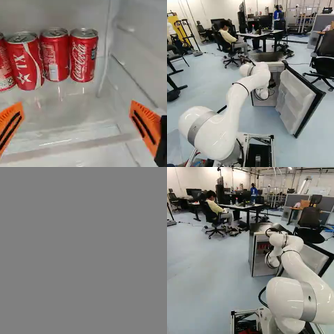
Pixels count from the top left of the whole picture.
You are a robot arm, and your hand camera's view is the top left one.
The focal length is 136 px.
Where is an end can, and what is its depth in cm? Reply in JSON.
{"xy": [84, 55], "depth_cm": 26.1}
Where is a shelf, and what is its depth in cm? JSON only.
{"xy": [54, 132], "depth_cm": 39.1}
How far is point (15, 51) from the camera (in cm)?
22.4
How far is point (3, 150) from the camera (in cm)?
13.4
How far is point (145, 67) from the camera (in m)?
0.270
